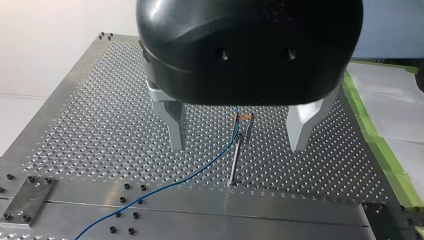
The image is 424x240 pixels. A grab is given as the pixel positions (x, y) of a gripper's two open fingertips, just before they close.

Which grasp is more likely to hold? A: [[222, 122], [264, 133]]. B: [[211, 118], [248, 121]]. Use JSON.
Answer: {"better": "A", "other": "slips"}

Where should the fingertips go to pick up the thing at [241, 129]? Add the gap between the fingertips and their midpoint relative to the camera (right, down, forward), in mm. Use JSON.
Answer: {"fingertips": [[227, 126], [257, 132]], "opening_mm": 52, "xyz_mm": [47, 0, 520]}

